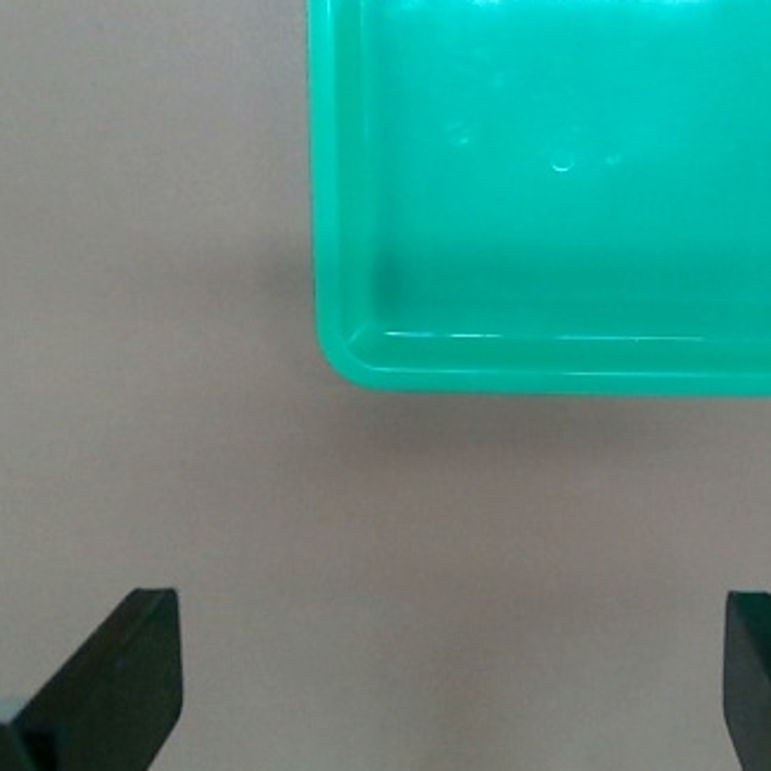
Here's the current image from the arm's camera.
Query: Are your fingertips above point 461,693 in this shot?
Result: Yes
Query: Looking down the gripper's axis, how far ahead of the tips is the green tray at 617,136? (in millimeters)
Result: 371 millimeters
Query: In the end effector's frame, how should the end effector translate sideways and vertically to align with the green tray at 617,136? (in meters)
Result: Right: 0.070 meters and up: 0.103 meters
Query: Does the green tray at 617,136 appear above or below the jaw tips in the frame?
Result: Above
